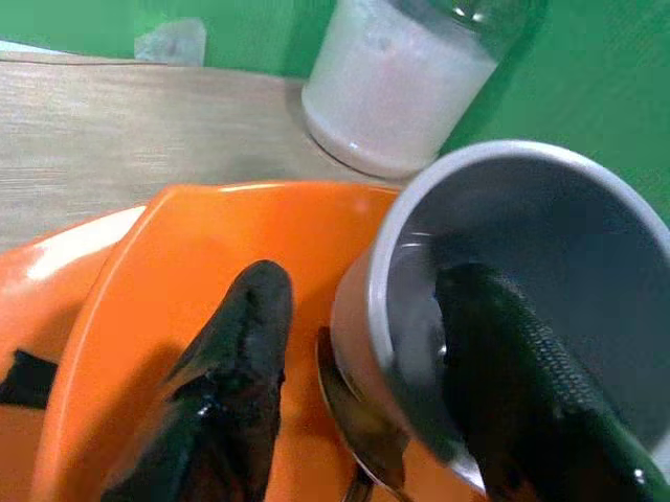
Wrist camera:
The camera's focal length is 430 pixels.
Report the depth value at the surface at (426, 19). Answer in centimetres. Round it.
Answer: The depth is 23 centimetres.
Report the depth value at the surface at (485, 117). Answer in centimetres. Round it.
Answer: The depth is 30 centimetres.
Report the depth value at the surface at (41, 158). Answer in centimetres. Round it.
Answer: The depth is 20 centimetres.
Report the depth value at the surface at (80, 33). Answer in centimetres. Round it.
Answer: The depth is 25 centimetres.
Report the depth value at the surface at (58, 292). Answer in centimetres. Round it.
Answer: The depth is 15 centimetres.
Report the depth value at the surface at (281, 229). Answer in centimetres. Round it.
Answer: The depth is 15 centimetres.
